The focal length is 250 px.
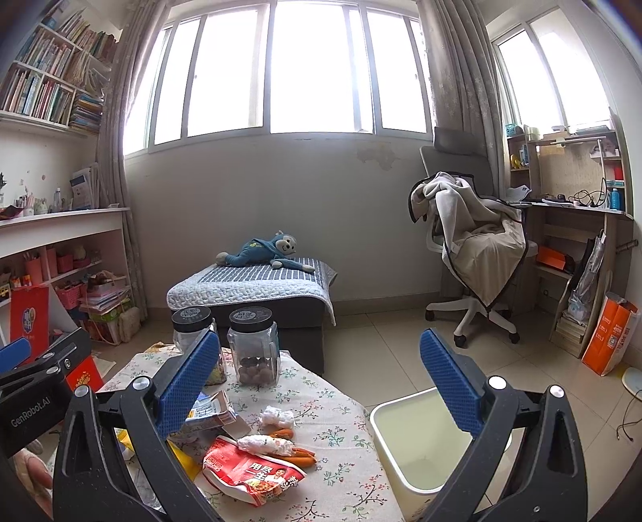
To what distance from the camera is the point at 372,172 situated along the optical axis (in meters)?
1.327

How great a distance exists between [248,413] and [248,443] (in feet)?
0.415

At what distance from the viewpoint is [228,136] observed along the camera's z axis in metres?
1.196

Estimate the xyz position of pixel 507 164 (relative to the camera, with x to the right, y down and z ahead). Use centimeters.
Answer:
(135.0, -70.8, 131.5)

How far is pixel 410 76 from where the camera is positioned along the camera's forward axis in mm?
1242

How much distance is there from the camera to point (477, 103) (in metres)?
1.115

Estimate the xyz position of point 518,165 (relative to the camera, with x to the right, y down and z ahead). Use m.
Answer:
(1.431, -0.705, 1.273)

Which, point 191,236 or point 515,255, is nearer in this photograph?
point 515,255

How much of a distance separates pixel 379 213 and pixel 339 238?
0.271m

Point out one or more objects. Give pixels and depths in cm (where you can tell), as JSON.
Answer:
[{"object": "office chair", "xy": [449, 161], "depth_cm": 122.7}, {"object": "cream waste bin", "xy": [417, 446], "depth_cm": 44.1}, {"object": "red snack bag", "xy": [252, 473]}]

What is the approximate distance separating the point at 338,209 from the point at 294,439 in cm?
117.5

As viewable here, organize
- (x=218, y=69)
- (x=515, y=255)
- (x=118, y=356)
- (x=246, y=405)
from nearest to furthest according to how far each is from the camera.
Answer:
1. (x=246, y=405)
2. (x=515, y=255)
3. (x=118, y=356)
4. (x=218, y=69)

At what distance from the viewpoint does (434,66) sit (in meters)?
1.112

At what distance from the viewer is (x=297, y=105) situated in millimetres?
1242

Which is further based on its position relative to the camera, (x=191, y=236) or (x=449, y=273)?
(x=449, y=273)

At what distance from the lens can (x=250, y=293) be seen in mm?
771

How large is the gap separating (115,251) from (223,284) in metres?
0.967

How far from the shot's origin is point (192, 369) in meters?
0.084
